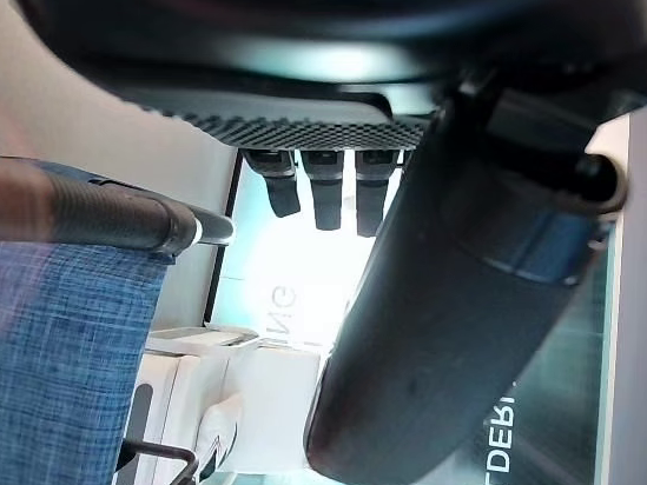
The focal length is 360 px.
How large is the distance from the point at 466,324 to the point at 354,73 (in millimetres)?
42

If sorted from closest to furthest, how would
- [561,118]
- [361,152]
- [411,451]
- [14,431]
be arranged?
[561,118] → [411,451] → [361,152] → [14,431]

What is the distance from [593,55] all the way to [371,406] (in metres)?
0.067

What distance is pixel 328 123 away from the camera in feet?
0.244

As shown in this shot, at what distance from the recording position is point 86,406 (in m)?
0.284

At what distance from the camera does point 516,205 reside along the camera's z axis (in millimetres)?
47

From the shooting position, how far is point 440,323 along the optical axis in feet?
0.189

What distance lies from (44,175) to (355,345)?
171 millimetres

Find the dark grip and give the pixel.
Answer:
(84,211)

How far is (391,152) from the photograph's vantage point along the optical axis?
5.17 inches

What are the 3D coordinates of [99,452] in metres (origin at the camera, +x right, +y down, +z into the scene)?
(-0.170, 0.161, 0.279)

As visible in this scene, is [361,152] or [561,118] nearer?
[561,118]

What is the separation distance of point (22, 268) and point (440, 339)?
0.351 m

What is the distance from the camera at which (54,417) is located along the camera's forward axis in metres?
0.285

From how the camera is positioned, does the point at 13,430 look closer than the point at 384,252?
No

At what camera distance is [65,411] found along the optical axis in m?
0.285

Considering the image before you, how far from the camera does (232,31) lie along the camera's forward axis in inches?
1.88

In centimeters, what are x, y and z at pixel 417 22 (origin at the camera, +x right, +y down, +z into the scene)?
(1.1, -2.6, 4.4)
